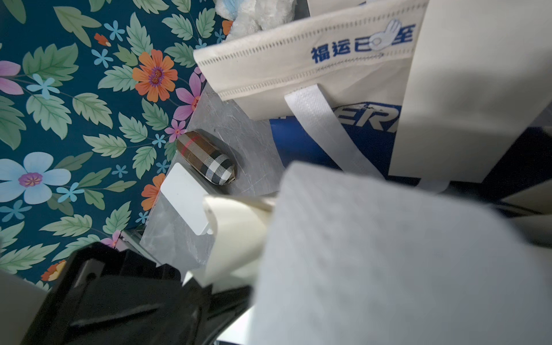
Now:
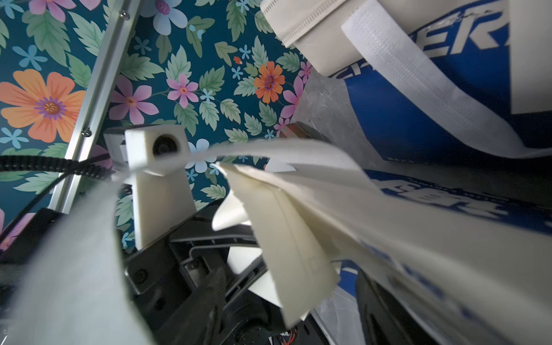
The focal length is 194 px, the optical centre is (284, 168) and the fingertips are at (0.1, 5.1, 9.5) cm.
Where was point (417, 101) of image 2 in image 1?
[330, 154]
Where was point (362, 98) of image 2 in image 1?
[284, 137]
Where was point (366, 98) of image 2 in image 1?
[287, 138]
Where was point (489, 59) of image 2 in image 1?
[377, 136]
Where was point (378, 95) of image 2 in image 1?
[298, 138]
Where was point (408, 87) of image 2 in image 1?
[327, 146]
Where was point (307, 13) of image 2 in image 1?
[253, 81]
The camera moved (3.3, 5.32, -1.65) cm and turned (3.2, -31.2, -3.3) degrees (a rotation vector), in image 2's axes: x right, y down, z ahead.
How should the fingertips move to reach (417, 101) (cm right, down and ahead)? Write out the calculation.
In image 1: (330, 154)
Lens distortion: small
Without the rotation = (330, 154) rotated by (-3.2, 31.2, 3.3) degrees = (475, 170)
Disparity in y = 170 − 101 = 69 px
Pixels from centre = 170 − 168 = 2 px
Depth = (focal length × move down − pixels from centre × move ahead) / disparity = (194 × 5.32 − 2 × (-1.65)) / 69 = (1032.08 − (-3.3)) / 69 = 1035.38 / 69 = 15.0 cm
Right of the camera ≈ 10.3 cm
Down from the camera ≈ -4.8 cm
Offset = (right, down, depth) − fingertips = (10.3, -4.8, 15.0) − (0.1, 5.1, 9.5) = (10.2, -9.9, 5.5) cm
Between the fingers? no
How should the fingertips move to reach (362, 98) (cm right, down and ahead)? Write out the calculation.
In image 1: (284, 137)
Lens distortion: small
Without the rotation = (284, 137) rotated by (-3.2, 31.2, 3.3) degrees = (403, 147)
Disparity in y = 147 − 98 = 49 px
Pixels from centre = 147 − 168 = -21 px
Depth = (focal length × move down − pixels from centre × move ahead) / disparity = (194 × 5.32 − (-21) × (-1.65)) / 49 = (1032.08 − 34.65) / 49 = 997.43 / 49 = 20.4 cm
Right of the camera ≈ 8.1 cm
Down from the camera ≈ -6.8 cm
Offset = (right, down, depth) − fingertips = (8.1, -6.8, 20.4) − (0.1, 5.1, 9.5) = (8.0, -11.9, 10.9) cm
Between the fingers? no
